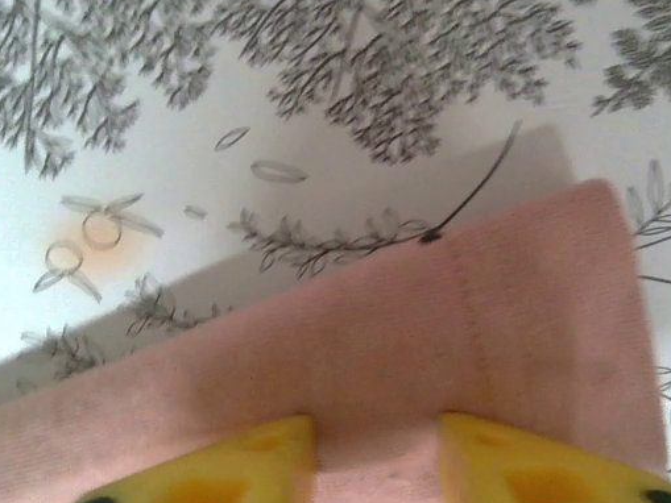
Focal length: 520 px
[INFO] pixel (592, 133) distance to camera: 0.085 m
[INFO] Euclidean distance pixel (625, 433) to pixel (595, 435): 0.006 m
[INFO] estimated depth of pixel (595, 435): 0.090 m
